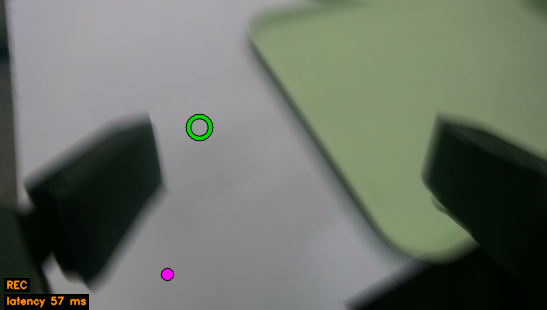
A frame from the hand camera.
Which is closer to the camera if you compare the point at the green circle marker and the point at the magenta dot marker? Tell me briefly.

That's the point at the magenta dot marker.

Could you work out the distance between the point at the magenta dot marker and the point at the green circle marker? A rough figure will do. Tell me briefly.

It's about 4 inches.

